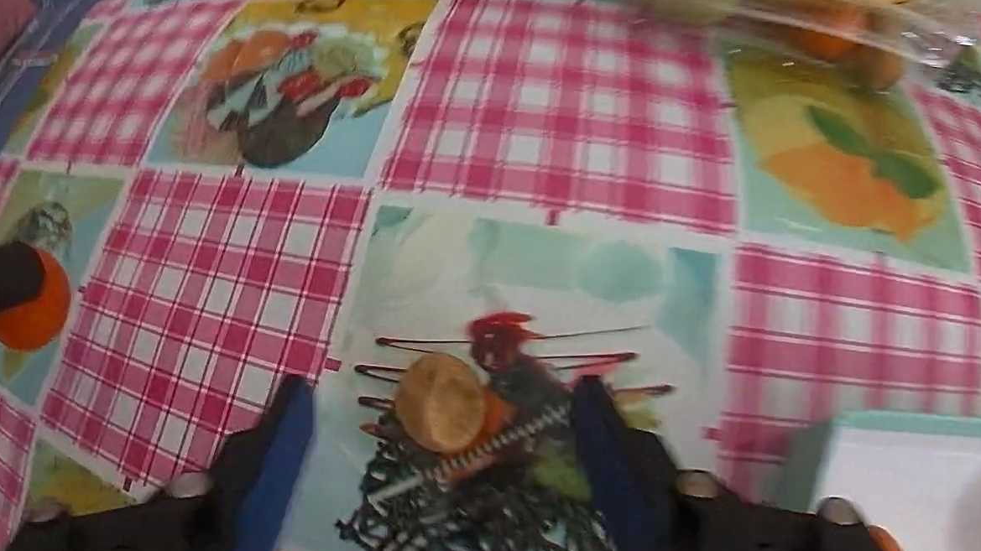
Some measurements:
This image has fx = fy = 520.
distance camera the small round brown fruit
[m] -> 0.127
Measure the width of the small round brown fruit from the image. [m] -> 0.026
